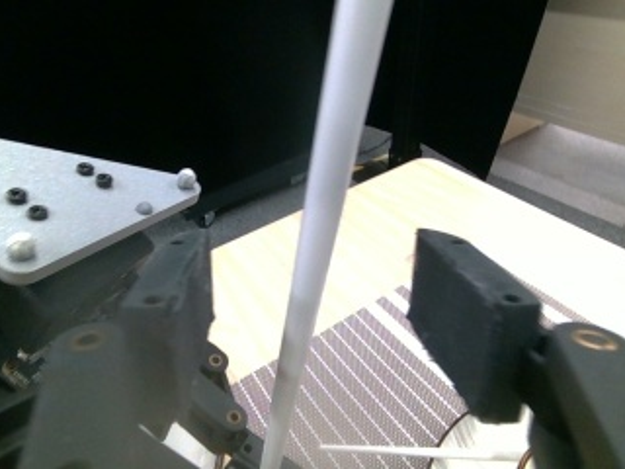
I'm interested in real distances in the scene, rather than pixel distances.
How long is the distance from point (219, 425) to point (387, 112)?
1635 millimetres

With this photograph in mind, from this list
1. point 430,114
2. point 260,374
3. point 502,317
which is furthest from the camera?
point 430,114

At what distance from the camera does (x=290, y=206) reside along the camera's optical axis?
5.613ft

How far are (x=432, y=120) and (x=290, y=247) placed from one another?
1.227 m

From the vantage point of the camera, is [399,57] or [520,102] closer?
[399,57]

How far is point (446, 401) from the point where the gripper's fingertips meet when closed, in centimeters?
24.5

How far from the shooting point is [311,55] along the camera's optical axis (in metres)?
1.411

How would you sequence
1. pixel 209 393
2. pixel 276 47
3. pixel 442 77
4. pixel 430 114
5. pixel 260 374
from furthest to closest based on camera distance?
pixel 430 114 > pixel 442 77 > pixel 276 47 > pixel 260 374 > pixel 209 393

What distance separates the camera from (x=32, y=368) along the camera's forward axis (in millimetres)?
129

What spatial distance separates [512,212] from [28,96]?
1044 mm

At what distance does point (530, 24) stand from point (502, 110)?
23.5 centimetres

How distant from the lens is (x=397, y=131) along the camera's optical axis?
163.0cm

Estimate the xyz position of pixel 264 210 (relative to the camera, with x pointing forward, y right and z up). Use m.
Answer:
(1.711, -0.196, 0.099)

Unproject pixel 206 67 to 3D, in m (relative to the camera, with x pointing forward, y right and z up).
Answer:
(1.201, -0.309, 0.483)

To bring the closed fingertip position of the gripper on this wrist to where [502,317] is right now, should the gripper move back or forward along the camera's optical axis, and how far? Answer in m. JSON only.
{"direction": "back", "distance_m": 0.041}

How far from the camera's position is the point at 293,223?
482 millimetres

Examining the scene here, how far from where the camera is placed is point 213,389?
158mm

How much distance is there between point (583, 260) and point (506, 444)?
22.0 centimetres

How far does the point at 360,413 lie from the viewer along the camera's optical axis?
0.304 meters

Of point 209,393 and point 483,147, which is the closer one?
point 209,393

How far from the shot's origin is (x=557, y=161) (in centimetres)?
180.7

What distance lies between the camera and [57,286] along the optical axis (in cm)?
12.8

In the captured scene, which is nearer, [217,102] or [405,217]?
[405,217]

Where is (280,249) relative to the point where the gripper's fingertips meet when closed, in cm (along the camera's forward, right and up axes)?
(33.6, -3.4, -0.9)

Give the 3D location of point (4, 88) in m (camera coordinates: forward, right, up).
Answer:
(0.901, -0.700, 0.332)

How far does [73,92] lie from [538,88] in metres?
1.489

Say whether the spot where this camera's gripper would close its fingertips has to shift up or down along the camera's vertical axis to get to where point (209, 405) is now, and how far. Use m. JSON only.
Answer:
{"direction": "down", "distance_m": 0.056}
